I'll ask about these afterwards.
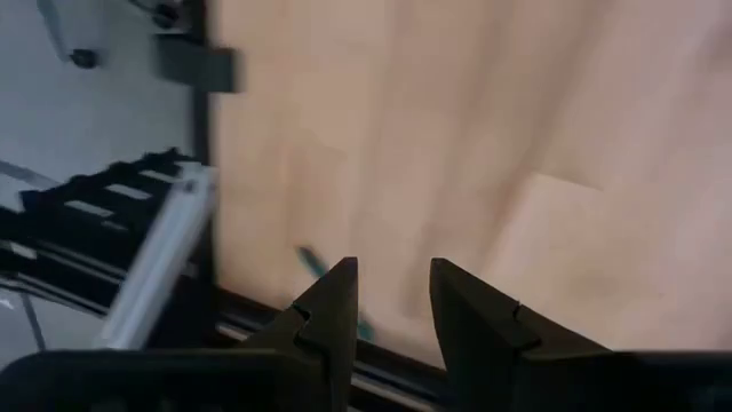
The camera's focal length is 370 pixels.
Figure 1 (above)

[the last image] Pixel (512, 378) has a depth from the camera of six centimetres.
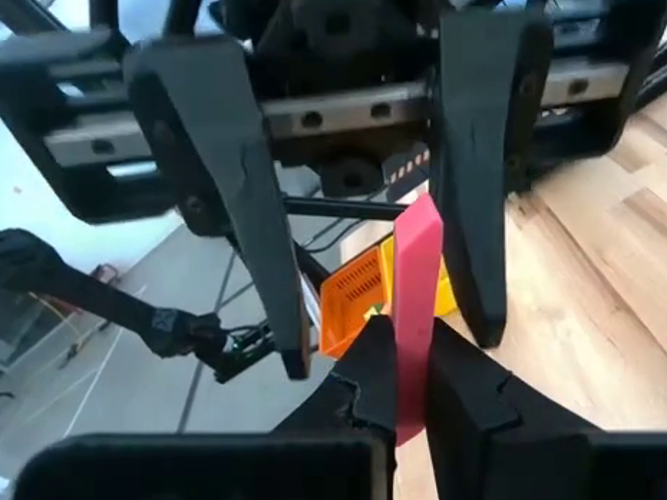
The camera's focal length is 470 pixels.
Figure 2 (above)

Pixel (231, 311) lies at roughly three hundred sixteen centimetres from the camera.
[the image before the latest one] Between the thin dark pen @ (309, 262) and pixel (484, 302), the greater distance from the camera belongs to the thin dark pen @ (309, 262).
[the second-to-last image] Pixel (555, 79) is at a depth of seventeen centimetres.
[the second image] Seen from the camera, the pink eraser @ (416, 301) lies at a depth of eight centimetres.
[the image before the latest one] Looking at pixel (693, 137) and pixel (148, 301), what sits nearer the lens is pixel (693, 137).
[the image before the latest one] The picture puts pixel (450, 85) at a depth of nineteen centimetres.
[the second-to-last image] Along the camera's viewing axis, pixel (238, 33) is twenty-one centimetres out.
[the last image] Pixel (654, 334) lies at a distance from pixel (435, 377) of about forty centimetres.
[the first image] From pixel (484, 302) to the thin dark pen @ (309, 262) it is twenty centimetres.
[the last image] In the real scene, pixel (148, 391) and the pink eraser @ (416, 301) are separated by three hundred forty-five centimetres, point to point.
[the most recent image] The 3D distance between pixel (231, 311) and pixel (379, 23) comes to three hundred fifteen centimetres.
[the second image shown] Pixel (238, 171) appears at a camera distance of ten centimetres.
